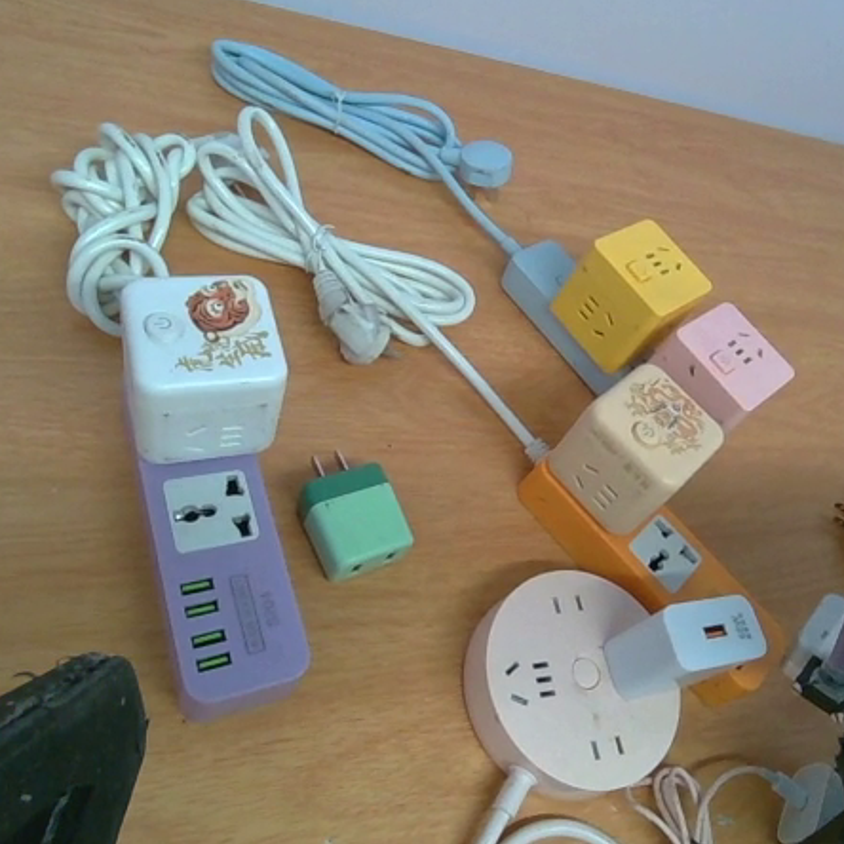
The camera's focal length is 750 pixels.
Operator: Suppose the picture were reflected as in a mirror. Where would the green adapter @ <350, 512> sit relative to the gripper, left or right?
Robot: right
Operator: Which way would a fan aimed from the orange power strip at the white adapter @ <204, 345> push the air, right or left as seen by the camera?
Robot: left
Operator: Would a leftward swipe starting at the green adapter @ <350, 512>, as seen by the camera, head toward the plug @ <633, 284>?
Robot: no
Operator: Working leftmost-first in the camera view, which should be grasped before the other, the white adapter @ <204, 345> or the orange power strip?
Robot: the white adapter
Operator: Suppose a depth sensor read the plug as exactly as far away as the white adapter @ <204, 345>, and the reading for the white adapter @ <204, 345> was accurate. Was the reading for the plug too low or too high?
Robot: too low
Operator: Poking the plug so it moves toward the image's vertical centre line: left or right side?
Robot: right
